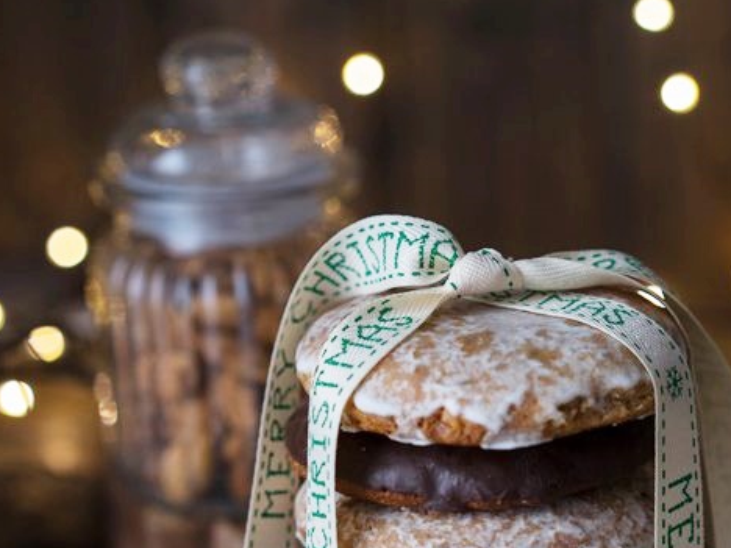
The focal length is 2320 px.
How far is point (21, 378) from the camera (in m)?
0.835
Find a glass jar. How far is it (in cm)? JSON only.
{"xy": [206, 266], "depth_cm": 75.7}
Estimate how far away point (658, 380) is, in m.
0.594
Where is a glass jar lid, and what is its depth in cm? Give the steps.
Location: (221, 130)
Edges: (111, 142), (336, 117)
Size in the image = sqrt((336 - 111)^2 + (142 - 117)^2) = 226 px
Physical size ≈ 7.5 cm
Depth = focal length * physical size / size in the image = 2320 * 7.5 / 226 = 77.0 cm
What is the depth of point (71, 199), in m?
0.933
